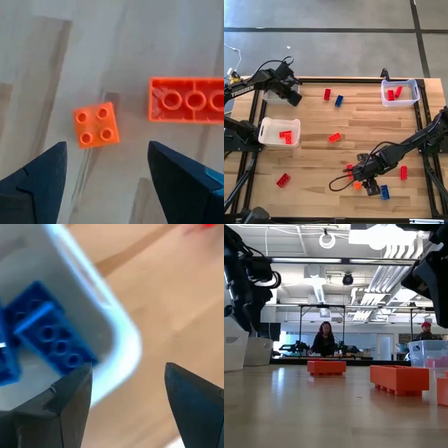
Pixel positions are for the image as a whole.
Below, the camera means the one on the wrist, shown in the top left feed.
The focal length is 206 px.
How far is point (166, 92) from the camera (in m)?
0.148
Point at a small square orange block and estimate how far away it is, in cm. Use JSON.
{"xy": [96, 124], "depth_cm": 15.8}
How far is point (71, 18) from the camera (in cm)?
18.7
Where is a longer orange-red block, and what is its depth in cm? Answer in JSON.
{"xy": [198, 100], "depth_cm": 14.5}
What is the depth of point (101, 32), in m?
0.181
